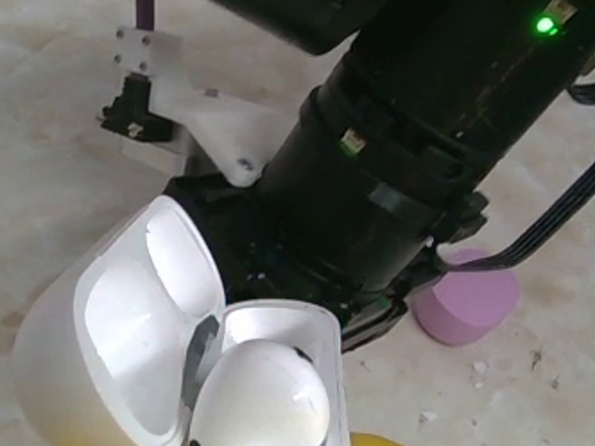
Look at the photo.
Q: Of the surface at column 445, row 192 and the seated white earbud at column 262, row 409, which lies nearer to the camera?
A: the seated white earbud at column 262, row 409
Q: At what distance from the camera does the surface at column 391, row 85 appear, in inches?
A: 7.4 in
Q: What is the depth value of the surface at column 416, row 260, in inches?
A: 10.1 in
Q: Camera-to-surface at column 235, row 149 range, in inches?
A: 9.7 in
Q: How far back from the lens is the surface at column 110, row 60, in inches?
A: 16.8 in
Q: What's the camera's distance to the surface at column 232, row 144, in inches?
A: 9.7 in
